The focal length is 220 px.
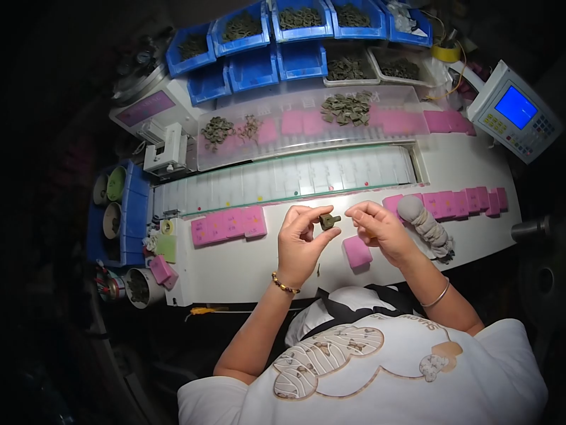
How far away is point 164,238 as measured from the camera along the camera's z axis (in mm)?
574

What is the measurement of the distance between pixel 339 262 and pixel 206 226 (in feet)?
1.211

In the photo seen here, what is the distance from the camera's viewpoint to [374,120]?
555 millimetres

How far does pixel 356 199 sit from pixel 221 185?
14.97 inches

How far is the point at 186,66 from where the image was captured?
1.273ft

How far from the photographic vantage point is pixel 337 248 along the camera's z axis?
533 millimetres

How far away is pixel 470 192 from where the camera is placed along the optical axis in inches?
18.35

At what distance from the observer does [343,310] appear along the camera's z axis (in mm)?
338

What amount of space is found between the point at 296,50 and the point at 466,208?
68.8 cm

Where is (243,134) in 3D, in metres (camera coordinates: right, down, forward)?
(-0.103, -0.195, 0.518)

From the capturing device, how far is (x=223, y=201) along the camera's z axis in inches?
23.58

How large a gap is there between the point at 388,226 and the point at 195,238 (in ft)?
1.640

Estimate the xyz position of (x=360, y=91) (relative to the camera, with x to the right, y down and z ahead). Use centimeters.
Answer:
(19.7, -32.1, 48.2)

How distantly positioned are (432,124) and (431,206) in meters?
0.300

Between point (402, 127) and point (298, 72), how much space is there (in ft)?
1.070

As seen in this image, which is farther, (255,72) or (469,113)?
(255,72)

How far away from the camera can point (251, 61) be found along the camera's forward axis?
57.4 cm

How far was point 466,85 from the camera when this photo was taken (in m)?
0.478

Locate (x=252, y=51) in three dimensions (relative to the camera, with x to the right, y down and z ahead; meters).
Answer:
(-0.116, -0.520, 0.560)

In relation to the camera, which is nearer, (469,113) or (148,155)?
(469,113)
